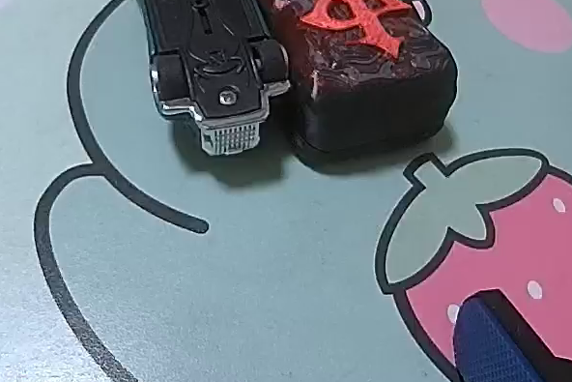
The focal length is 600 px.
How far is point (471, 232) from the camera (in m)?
0.12
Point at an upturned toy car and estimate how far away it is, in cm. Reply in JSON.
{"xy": [207, 39], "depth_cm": 12.9}
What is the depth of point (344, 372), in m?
0.11
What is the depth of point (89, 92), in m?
0.15
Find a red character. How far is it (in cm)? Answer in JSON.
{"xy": [365, 13], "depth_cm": 12.8}
